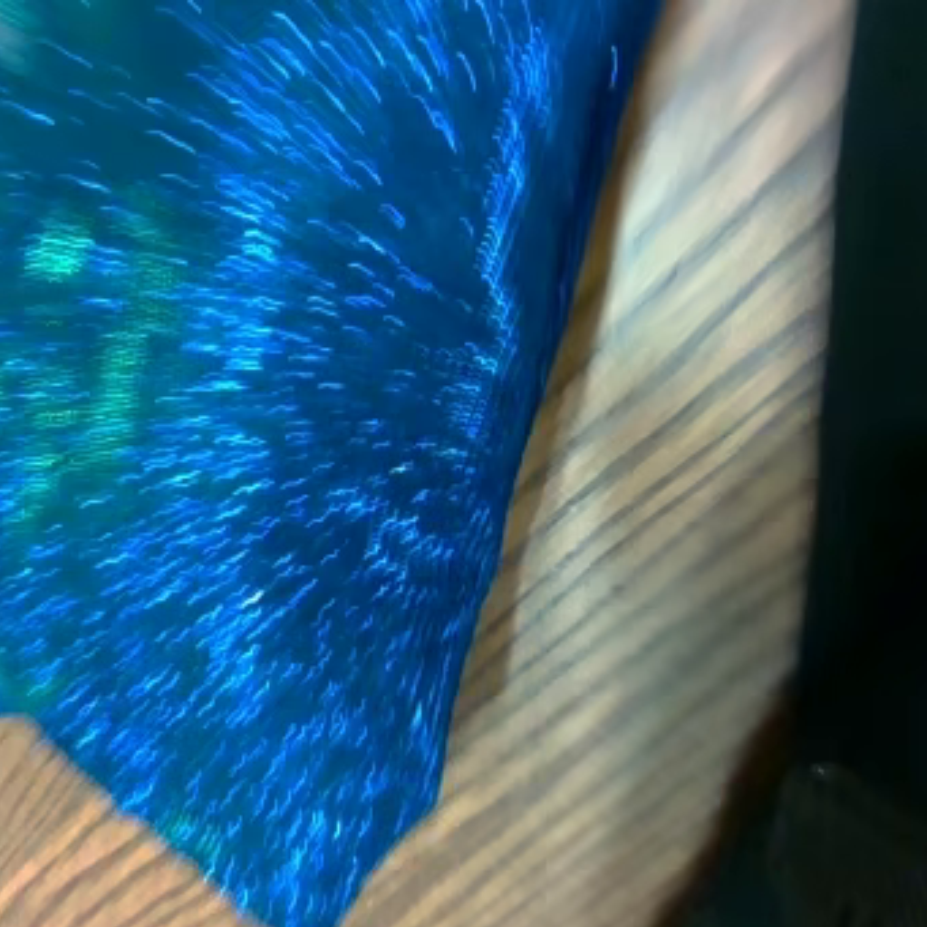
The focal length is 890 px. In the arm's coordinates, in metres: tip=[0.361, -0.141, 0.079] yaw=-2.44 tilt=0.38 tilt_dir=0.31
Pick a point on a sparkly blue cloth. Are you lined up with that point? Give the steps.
Sparkly blue cloth: pixel (66, 569)
Going straight down, the gripper lands at: (524, 537)
Error right in the image ≈ -0.108 m
Error up in the image ≈ -0.020 m
Image right, in the arm's axes = (cos(yaw), sin(yaw)) = (cos(-2.44), sin(-2.44)) = (-0.764, -0.645)
Image up, in the arm's axes = (-sin(yaw), cos(yaw)) = (0.645, -0.764)
Move = error right × image right + error up × image up = -0.108 × (-0.764, -0.645) + (-0.020) × (0.645, -0.764) = (0.070, 0.085) m
Goal = tip + move = (0.361, -0.141) + (0.070, 0.085) = (0.431, -0.056) m
Distance to move = √(0.070² + 0.085²) = 0.110 m
Lined up (within 0.02 m)? 0.110 ≥ 0.02, so no
